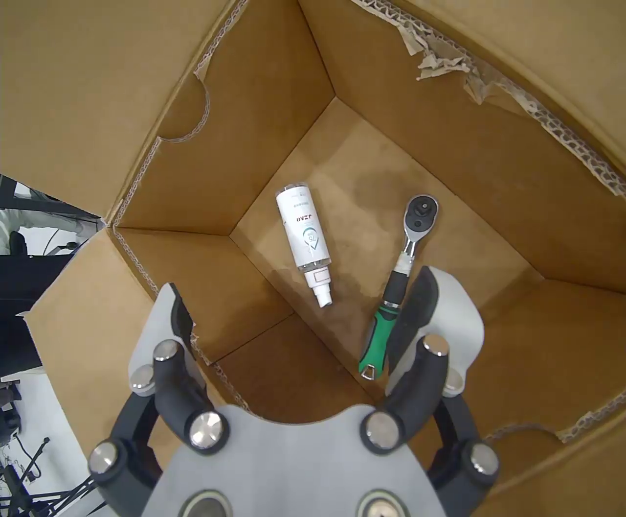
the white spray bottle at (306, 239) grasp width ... 3.7 centimeters
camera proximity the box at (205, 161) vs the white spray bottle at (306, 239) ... the box
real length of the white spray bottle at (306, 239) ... 13.5 centimeters
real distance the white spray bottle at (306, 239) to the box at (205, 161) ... 12.0 centimeters
